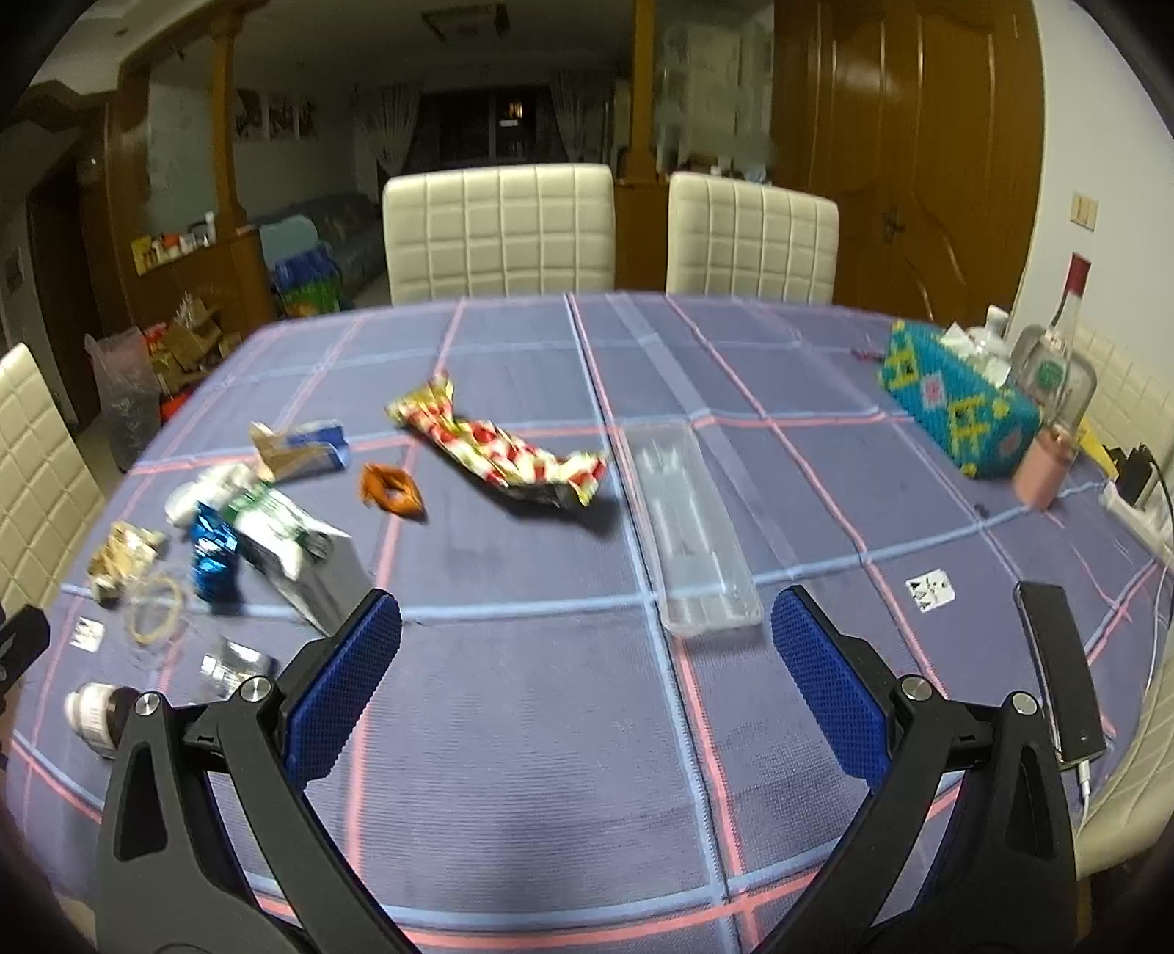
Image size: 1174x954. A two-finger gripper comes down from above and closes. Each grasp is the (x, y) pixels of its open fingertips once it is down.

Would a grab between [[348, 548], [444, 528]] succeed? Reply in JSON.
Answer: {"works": false, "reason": "misses"}

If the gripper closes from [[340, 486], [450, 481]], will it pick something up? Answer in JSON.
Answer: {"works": false, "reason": "blocked"}

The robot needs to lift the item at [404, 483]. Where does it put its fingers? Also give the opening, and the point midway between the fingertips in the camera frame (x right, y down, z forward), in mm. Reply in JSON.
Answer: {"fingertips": [[347, 498], [432, 477]], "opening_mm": 64, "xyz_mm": [-137, 12, 296]}

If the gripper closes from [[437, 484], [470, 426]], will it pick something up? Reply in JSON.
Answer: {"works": true}

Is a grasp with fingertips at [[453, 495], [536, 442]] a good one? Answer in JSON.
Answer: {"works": true}

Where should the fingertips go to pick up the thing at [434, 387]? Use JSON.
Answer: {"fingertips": [[449, 496], [530, 437]]}

